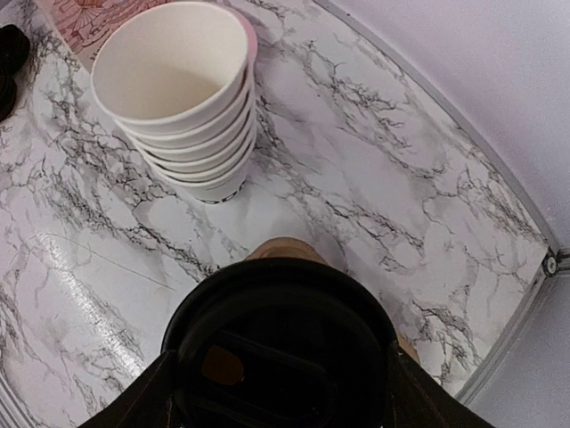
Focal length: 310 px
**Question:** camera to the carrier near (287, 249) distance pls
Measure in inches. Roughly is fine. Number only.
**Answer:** 11

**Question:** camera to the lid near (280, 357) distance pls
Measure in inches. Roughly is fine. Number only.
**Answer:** 3

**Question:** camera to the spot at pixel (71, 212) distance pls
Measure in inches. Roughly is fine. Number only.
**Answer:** 12

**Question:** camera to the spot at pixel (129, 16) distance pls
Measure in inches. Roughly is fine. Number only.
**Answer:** 13

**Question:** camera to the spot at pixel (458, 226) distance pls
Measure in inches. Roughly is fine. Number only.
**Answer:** 13

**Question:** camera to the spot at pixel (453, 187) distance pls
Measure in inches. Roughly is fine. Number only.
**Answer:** 14

